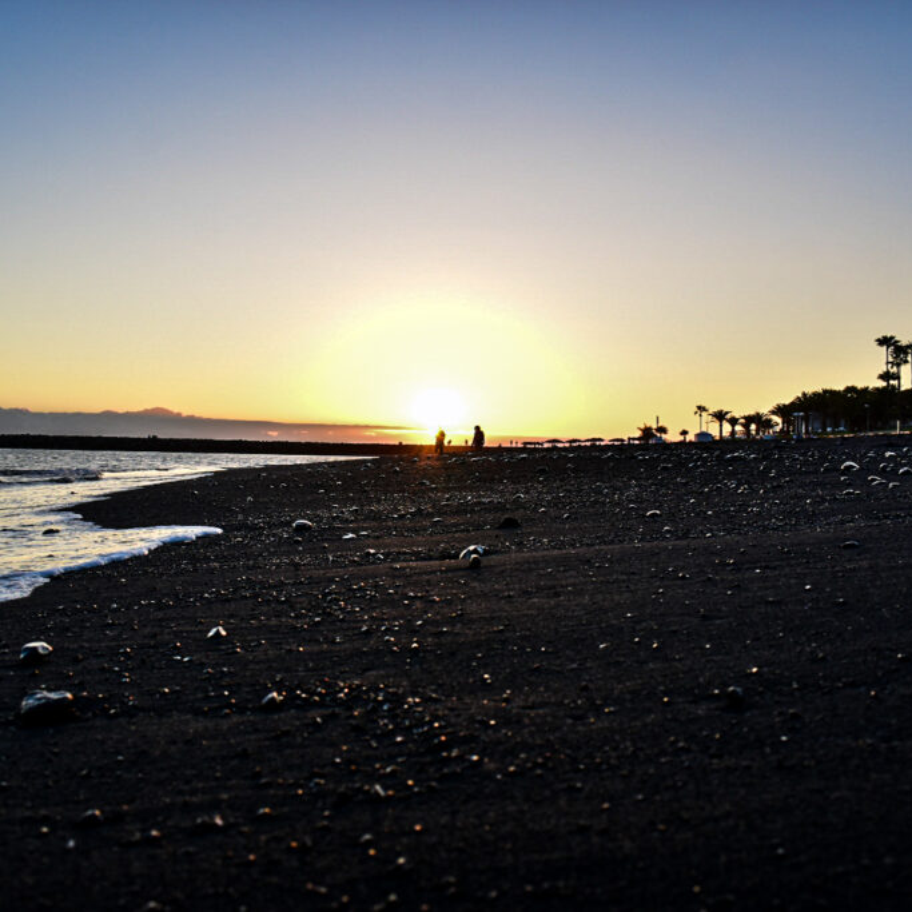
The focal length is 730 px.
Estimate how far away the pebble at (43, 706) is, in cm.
441.8
